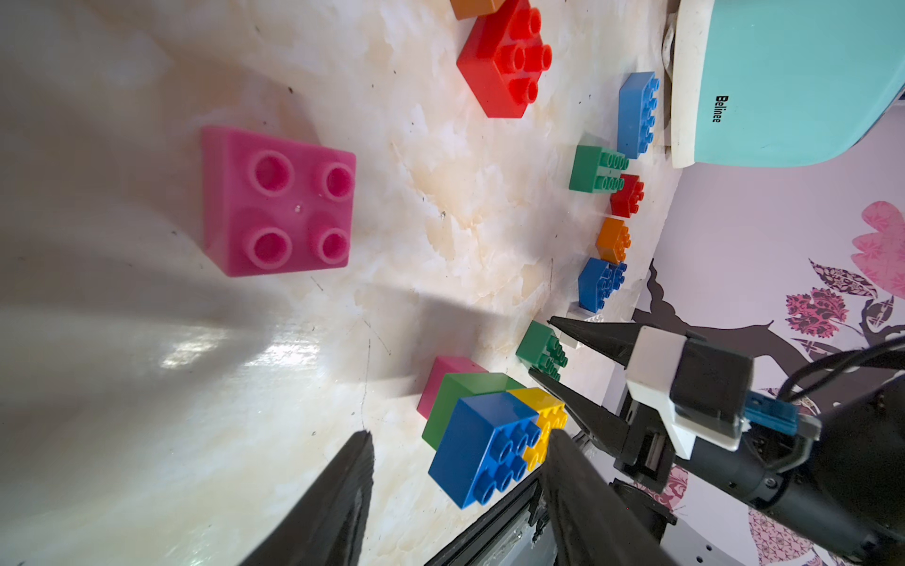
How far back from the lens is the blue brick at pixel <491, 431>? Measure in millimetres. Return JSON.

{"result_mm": 118}

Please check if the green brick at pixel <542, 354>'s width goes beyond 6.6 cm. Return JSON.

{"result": false}

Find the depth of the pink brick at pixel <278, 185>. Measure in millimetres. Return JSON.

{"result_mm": 71}

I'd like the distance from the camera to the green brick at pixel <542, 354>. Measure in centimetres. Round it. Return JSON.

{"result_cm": 25}

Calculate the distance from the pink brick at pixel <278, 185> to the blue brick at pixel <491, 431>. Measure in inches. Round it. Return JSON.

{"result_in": 4}

